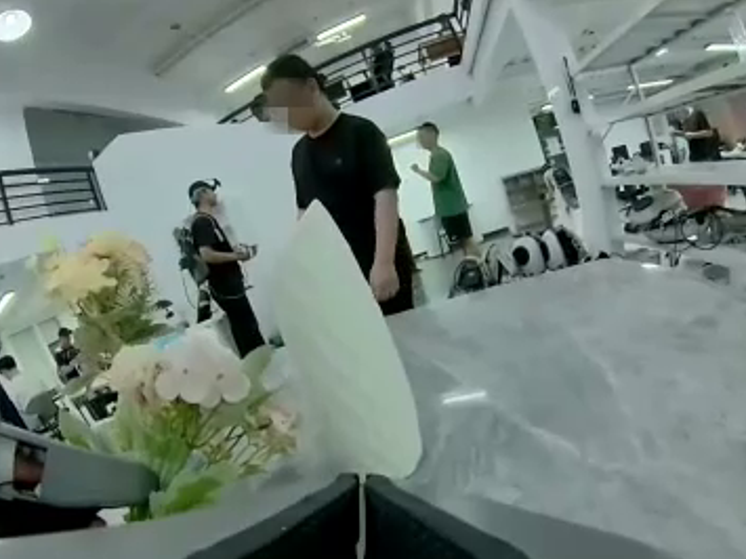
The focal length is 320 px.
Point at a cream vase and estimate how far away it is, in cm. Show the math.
Pixel: (339, 335)
Endpoints: (294, 365), (387, 330)
Size in pixels = √((387 − 294)² + (365 − 330)²) = 99 px
Actual size ≈ 6.5 cm
Depth = focal length × actual size / size in pixels = 320 × 6.5 / 99 = 21.0 cm
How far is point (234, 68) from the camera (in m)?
5.868
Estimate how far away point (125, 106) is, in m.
4.415
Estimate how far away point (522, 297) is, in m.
0.481
